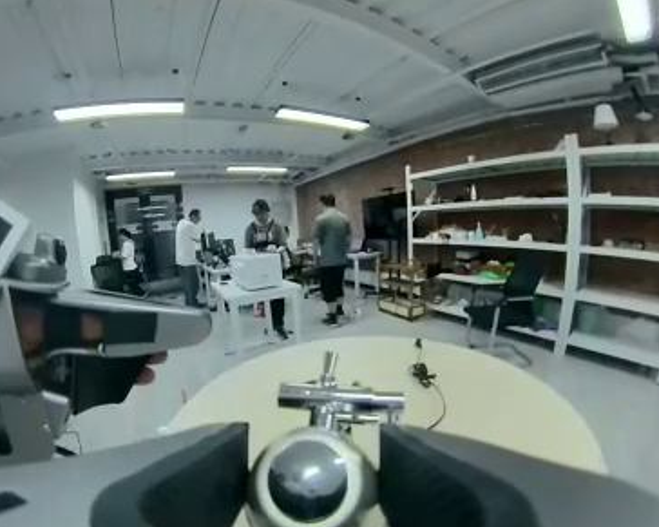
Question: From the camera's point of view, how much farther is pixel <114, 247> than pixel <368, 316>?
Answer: Roughly 4.8 ft farther from the camera.

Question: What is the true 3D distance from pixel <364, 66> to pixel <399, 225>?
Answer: approx 7.3 ft

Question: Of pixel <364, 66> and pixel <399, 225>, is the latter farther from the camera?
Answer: yep

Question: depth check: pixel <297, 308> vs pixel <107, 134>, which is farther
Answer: It's pixel <107, 134>.

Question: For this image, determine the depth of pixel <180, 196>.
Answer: 17.6 ft from the camera.

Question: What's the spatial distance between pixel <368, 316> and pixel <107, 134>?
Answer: Roughly 14.4 ft.

